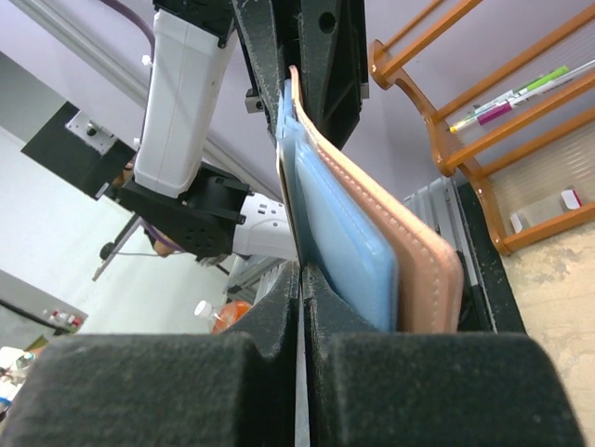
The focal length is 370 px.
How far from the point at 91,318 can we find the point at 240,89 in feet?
7.469

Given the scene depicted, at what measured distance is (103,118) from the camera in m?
0.939

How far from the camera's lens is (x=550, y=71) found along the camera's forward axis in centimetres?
41.0

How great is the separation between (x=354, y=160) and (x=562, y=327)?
440mm

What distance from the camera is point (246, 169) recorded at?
0.741 metres

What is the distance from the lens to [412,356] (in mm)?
33

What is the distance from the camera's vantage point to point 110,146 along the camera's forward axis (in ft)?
3.468

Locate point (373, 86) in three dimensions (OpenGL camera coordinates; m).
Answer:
(0.116, 0.237, -0.606)

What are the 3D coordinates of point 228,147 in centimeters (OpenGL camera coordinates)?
(-14.8, 15.8, -71.7)

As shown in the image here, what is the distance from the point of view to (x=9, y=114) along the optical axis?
2399mm

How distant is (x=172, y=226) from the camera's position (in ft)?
1.319

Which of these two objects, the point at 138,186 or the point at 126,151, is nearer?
the point at 138,186

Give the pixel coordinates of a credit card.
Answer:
(283,182)

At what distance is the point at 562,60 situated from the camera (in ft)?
1.427

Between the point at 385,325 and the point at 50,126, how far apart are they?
3.893 ft

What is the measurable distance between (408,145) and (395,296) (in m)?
0.625

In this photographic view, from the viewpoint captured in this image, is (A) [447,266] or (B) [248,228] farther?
(B) [248,228]

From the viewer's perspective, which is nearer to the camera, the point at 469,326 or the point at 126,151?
the point at 469,326
